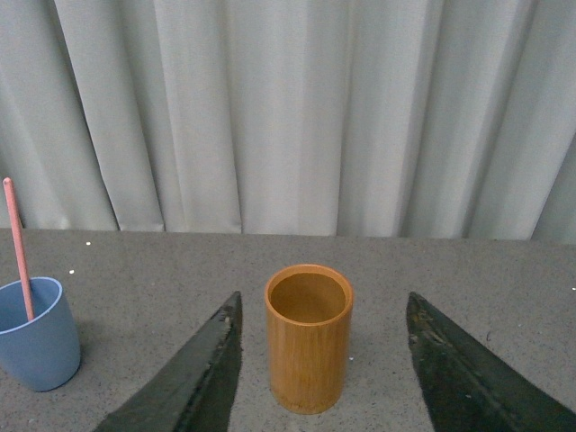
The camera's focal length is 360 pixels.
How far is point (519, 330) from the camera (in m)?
0.449
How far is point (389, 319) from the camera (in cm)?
46.5
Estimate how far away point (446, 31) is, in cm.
50.6
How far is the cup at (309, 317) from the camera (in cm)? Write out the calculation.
True size ≈ 14.7 cm
Edge pixels: (309, 265), (309, 413)
Size in pixels = 413 - 265 = 148 px
Distance = focal length · true size / size in pixels = 360 · 14.7 / 148 = 35.8 cm
